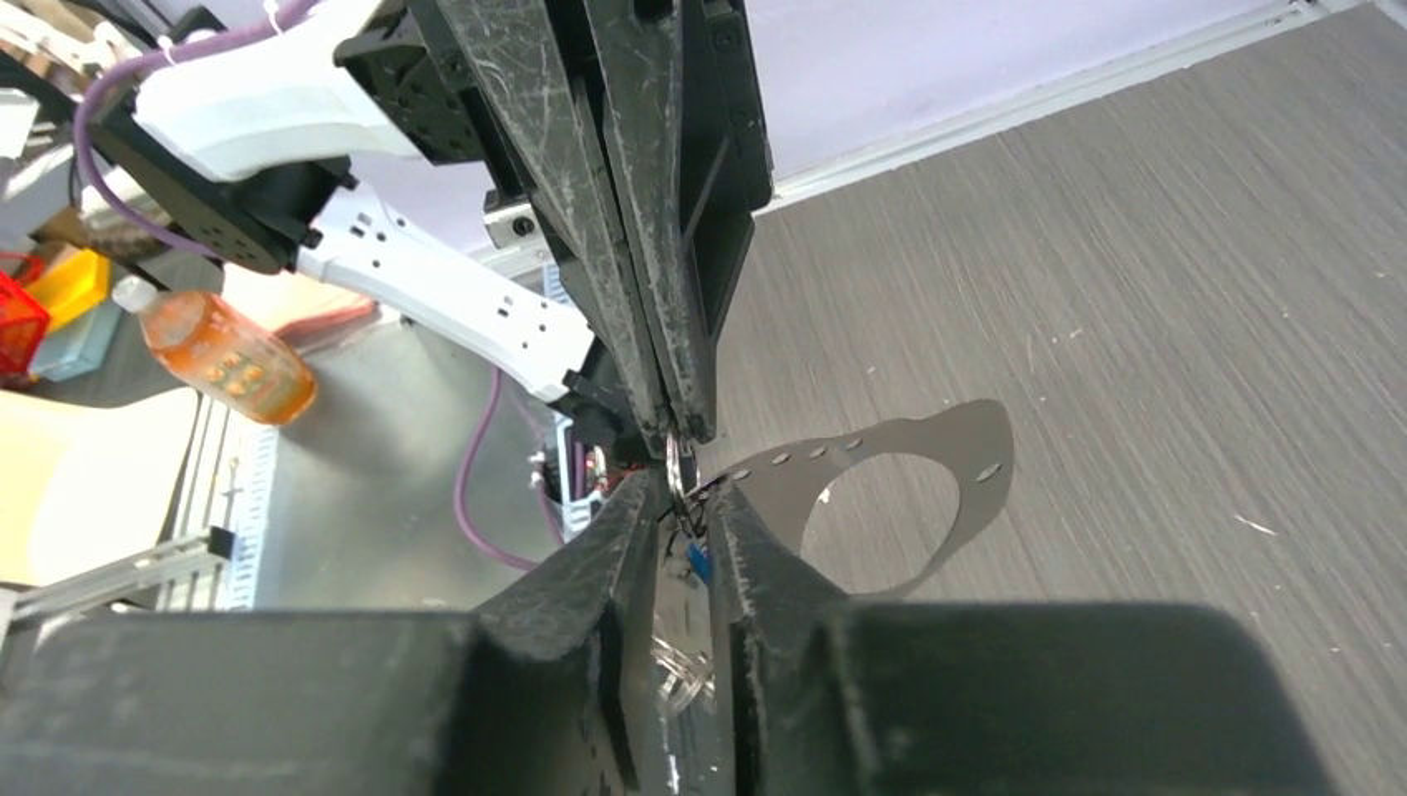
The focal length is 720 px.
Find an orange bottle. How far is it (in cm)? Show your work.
Pixel: (213, 347)
Edge pixels: (186, 382), (236, 312)
Size in pixels = √((236 − 186)² + (382 − 312)²) = 86 px
Physical size ≈ 8.3 cm
Distance = focal length × physical size / size in pixels = 720 × 8.3 / 86 = 69.5 cm
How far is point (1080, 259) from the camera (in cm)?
61.6
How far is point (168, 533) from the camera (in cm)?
79.2
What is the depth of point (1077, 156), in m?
0.667
